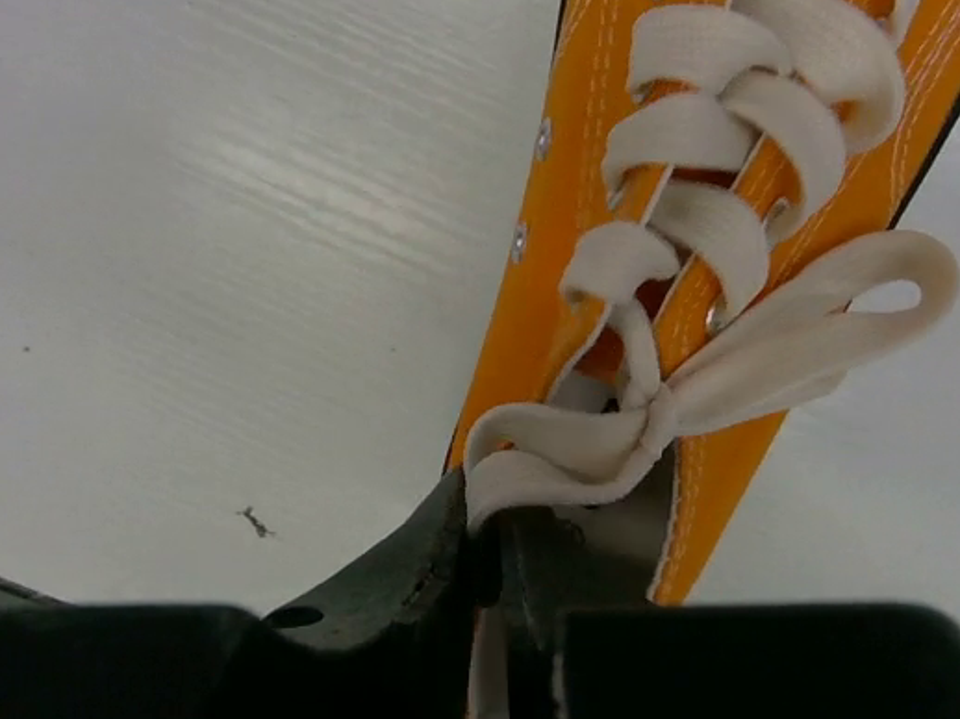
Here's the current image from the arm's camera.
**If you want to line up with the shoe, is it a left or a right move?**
Right.

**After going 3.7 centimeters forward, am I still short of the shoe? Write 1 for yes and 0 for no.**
0

